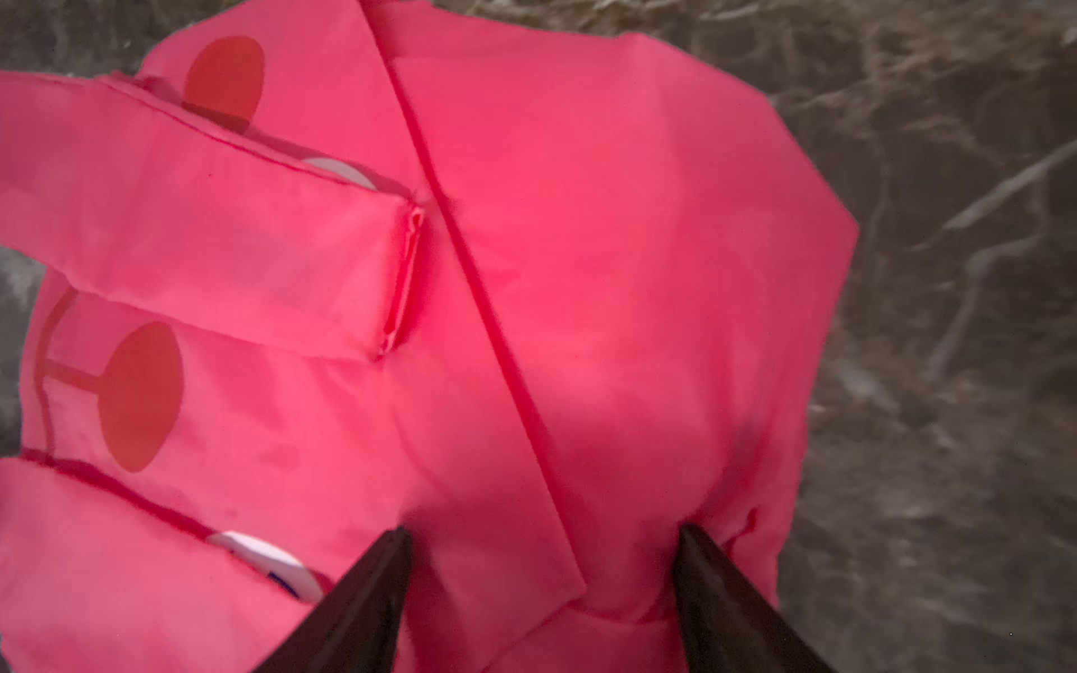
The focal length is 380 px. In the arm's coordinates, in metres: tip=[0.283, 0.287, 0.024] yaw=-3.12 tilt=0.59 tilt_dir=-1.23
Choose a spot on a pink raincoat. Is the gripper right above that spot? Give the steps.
Pink raincoat: pixel (582, 291)
Going straight down, the gripper lands at: (535, 552)
Error right in the image ≈ 0.012 m
Error up in the image ≈ 0.062 m
Image right, in the arm's axes = (cos(yaw), sin(yaw)) = (cos(-3.12), sin(-3.12)) = (-1.000, -0.022)
Image up, in the arm's axes = (-sin(yaw), cos(yaw)) = (0.022, -1.000)
Move = error right * image right + error up * image up = 0.012 * (-1.000, -0.022) + 0.062 * (0.022, -1.000) = (-0.011, -0.062) m
Goal = tip + move = (0.283, 0.287) + (-0.011, -0.062) = (0.272, 0.225) m
Distance to move = sqrt((-0.011)^2 + (-0.062)^2) = 0.063 m
Lined up (within 0.02 m)? 0.063 >= 0.02, so no
